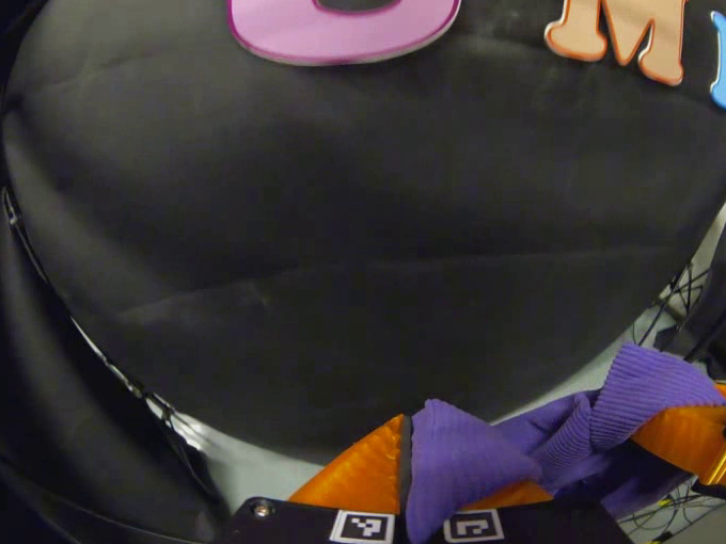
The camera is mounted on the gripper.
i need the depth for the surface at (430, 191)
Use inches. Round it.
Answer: The surface at (430, 191) sits about 15 in away.
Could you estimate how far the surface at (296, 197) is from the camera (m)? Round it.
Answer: Looks like 0.37 m.
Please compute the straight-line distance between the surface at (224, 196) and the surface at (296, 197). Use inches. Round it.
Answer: They're about 3 in apart.
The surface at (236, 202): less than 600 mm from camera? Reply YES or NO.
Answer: YES
